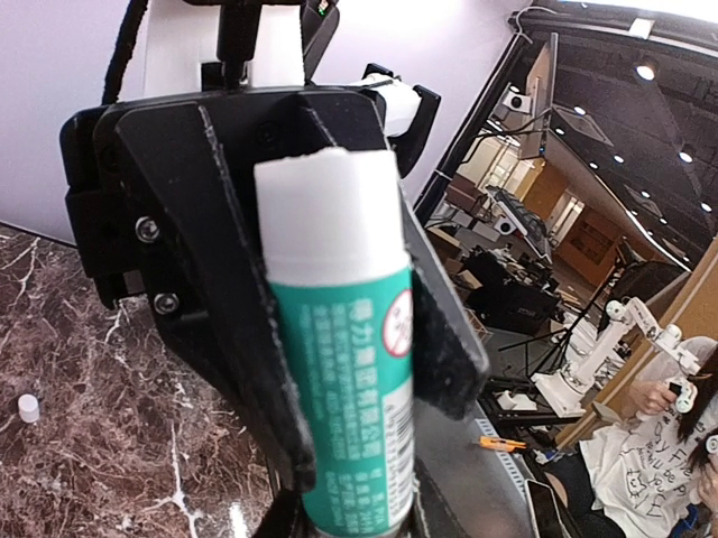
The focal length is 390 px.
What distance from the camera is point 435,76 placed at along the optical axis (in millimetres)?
648

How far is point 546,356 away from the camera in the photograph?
3.301 meters

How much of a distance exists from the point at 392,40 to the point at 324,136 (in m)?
0.633

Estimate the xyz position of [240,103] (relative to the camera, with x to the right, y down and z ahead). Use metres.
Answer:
(-0.027, -0.042, 0.088)

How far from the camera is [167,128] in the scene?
0.071 meters

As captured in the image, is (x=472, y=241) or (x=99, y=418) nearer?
(x=99, y=418)

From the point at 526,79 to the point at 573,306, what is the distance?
3959mm

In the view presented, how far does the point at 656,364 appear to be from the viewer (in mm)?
765

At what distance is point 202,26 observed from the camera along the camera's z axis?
9.0 cm

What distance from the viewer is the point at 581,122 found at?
138.92 inches

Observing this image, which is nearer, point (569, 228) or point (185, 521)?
point (185, 521)

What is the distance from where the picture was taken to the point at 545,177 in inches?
171.31

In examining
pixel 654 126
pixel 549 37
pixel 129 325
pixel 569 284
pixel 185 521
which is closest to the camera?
pixel 185 521

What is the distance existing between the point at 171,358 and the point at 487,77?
752 mm

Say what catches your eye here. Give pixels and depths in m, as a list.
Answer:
- stick (349, 382): 0.056 m

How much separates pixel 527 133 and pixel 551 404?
673 mm

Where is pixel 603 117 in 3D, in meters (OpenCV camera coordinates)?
(2.536, -1.539, 3.073)

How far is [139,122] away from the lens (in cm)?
7.0
